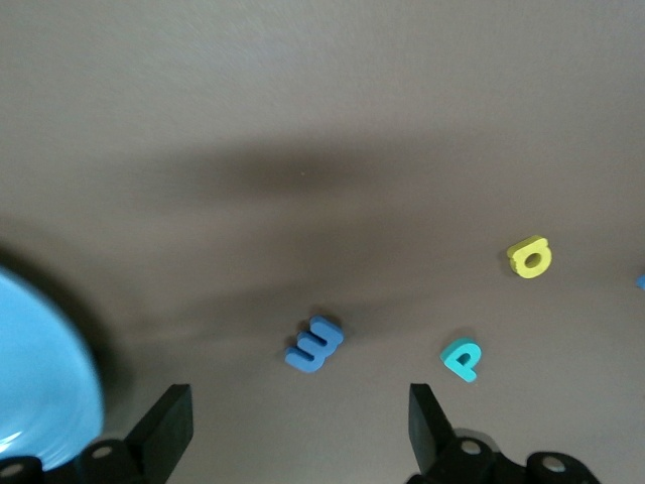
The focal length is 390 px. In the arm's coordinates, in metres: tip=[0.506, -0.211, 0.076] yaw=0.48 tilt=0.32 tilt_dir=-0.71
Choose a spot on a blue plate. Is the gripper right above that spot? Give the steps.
Blue plate: at (39, 373)
Where the gripper would land: (291, 296)
Gap right in the picture ≈ -0.150 m
Gap up in the picture ≈ -0.032 m
Picture right, in the arm's axes = (cos(yaw), sin(yaw)) = (cos(0.48), sin(0.48)) = (0.887, 0.462)
Picture up, in the arm's axes = (-sin(yaw), cos(yaw)) = (-0.462, 0.887)
Move = gap right × picture right + gap up × picture up = -0.150 × (0.887, 0.462) + (-0.032) × (-0.462, 0.887) = (-0.118, -0.098) m
Goal = tip + move = (0.506, -0.211) + (-0.118, -0.098) = (0.388, -0.309) m
Length of the move = √((-0.118)² + (-0.098)²) = 0.153 m
Lined up (within 0.02 m)? 0.153 ≥ 0.02, so no
